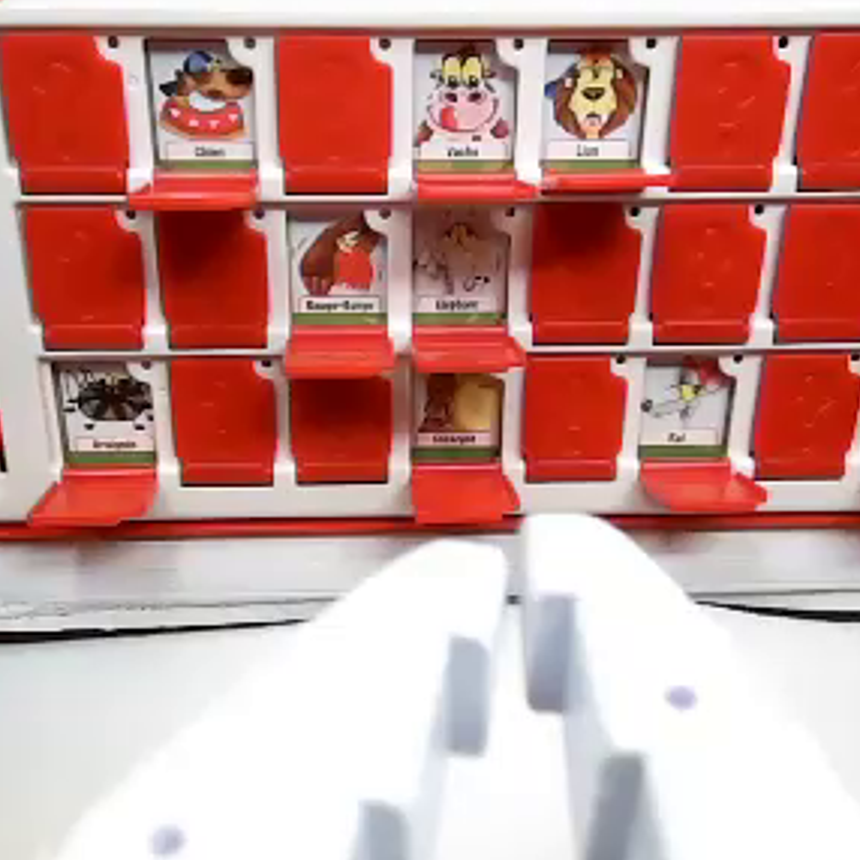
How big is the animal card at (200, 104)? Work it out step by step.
Actual size ~ 3.0 cm
Edges: (198, 41), (204, 170)
Size in pixels = sqrt((204 - 198)**2 + (170 - 41)**2) = 129 px
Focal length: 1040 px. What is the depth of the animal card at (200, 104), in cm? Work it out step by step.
Depth = focal length * actual size / size in pixels = 1040 * 3.0 / 129 = 24.2 cm
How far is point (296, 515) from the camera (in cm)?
29.3
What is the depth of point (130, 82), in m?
0.25
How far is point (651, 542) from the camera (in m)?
0.30
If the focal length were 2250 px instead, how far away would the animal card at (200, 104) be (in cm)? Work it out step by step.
Depth = focal length * actual size / size in pixels = 2250 * 3.0 / 129 = 52.3 cm
